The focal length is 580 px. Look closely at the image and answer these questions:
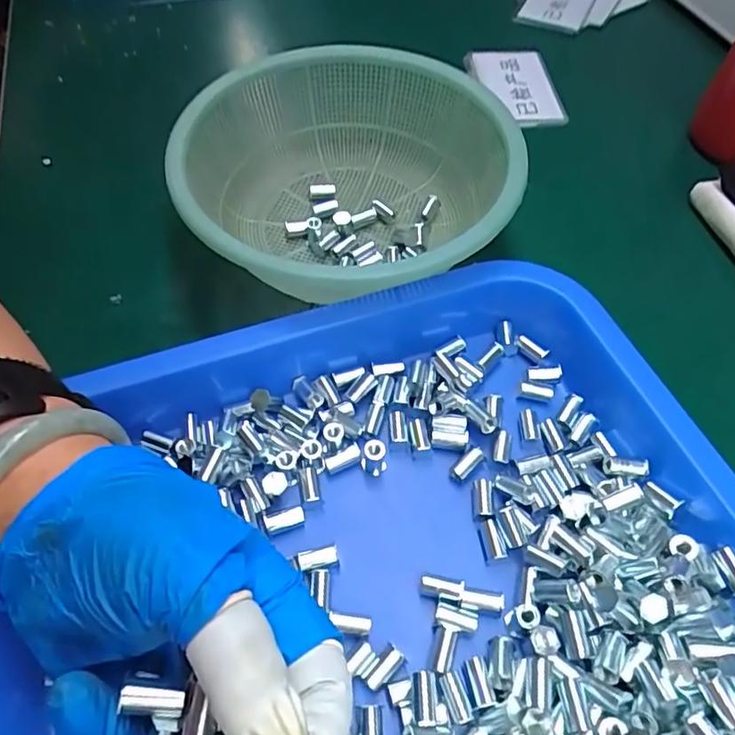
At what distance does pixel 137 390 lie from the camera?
258 mm

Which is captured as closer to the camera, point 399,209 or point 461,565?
point 461,565

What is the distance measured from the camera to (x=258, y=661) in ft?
0.445

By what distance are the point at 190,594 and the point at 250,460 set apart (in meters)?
0.119

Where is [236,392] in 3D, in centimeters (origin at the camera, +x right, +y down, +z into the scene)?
(-6.3, 1.2, 27.8)

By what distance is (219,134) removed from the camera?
334 millimetres

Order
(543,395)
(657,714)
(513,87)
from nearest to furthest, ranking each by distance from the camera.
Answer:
1. (657,714)
2. (543,395)
3. (513,87)

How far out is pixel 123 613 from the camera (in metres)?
0.142

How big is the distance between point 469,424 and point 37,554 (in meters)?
0.180

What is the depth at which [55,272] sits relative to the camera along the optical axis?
89.2 cm

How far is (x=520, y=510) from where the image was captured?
24.8 cm

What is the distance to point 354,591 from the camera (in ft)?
0.780

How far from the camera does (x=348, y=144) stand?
405 mm

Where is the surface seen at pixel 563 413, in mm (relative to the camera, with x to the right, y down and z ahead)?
(94, 22, 278)

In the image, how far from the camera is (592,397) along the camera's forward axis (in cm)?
28.1

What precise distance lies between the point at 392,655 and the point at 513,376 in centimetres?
14.8

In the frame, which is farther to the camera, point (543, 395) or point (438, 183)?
point (438, 183)

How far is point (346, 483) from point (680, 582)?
0.138 m

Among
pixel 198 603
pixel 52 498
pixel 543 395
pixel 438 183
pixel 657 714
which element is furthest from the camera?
pixel 438 183

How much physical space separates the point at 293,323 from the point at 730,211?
0.914 ft

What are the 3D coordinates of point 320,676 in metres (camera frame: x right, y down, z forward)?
(-0.013, 0.084, 0.156)

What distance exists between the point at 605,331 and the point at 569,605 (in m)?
0.131

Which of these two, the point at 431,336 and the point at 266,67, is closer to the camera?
the point at 431,336
